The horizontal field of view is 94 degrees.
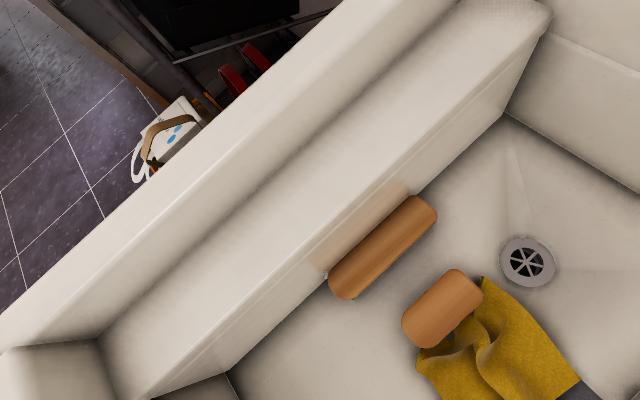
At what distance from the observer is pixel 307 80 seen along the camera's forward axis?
10.07 inches

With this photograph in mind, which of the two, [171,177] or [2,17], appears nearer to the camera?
[171,177]

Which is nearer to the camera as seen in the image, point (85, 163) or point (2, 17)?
point (85, 163)

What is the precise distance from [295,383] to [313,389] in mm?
26

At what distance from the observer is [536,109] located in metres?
0.39

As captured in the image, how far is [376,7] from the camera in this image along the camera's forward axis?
25.5 centimetres

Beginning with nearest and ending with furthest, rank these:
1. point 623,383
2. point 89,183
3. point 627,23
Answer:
point 627,23
point 623,383
point 89,183

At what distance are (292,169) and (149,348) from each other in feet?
0.73

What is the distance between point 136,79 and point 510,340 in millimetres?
1227

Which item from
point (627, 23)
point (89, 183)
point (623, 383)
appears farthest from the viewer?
point (89, 183)

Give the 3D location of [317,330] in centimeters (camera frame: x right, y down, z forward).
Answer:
(-0.3, 18.1, 41.5)

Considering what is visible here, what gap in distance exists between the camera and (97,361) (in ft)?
0.96

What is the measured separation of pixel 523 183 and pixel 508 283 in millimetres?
136

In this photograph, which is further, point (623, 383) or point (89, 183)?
point (89, 183)

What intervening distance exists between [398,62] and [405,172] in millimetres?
115

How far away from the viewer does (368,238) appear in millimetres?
395

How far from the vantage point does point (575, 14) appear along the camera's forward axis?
27.4 cm

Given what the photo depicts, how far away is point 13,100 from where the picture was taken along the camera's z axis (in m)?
1.83

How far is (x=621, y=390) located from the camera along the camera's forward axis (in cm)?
31.2

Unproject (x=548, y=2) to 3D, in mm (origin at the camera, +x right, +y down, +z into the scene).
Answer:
(217, -188, 284)

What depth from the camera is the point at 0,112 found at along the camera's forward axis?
1.83 m

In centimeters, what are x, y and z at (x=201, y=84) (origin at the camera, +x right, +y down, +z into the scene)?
(-50.4, -49.1, 127.0)

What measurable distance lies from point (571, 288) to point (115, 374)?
0.50m
